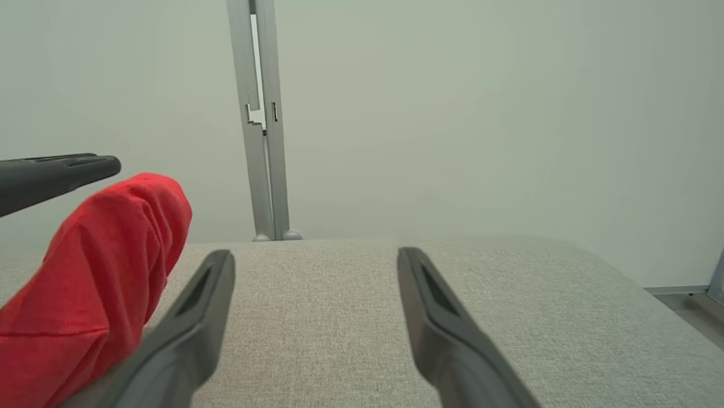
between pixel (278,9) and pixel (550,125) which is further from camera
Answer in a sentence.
Between pixel (278,9) and pixel (550,125), the greater distance from the camera belongs to pixel (550,125).

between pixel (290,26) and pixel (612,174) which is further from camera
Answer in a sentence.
Between pixel (290,26) and pixel (612,174), the greater distance from the camera belongs to pixel (612,174).

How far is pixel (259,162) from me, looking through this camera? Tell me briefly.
The image puts pixel (259,162) at a depth of 74.4 centimeters.

